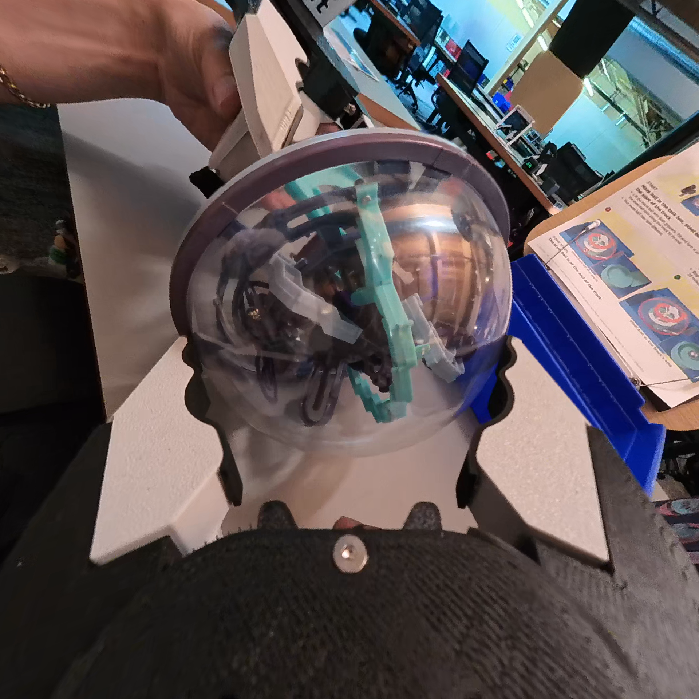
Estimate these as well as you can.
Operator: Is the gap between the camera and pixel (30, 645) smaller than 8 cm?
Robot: yes
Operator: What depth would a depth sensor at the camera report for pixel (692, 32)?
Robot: ~430 cm
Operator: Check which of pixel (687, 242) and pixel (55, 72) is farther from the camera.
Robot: pixel (687, 242)
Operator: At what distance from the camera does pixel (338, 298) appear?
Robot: ~10 cm
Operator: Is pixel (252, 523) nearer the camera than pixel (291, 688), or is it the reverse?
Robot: pixel (291, 688)
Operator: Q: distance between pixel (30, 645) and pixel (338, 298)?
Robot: ~9 cm
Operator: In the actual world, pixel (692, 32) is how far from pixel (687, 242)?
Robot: ~752 cm
